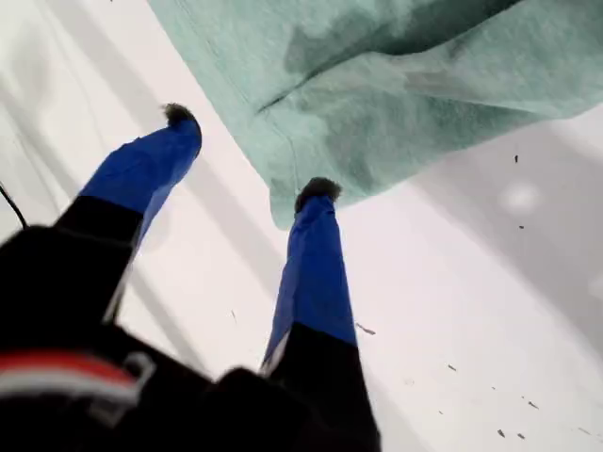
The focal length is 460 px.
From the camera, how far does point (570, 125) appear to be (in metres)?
0.16

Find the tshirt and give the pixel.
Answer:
[424, 94]

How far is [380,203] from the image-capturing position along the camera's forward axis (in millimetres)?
211

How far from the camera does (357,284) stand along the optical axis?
0.24 metres
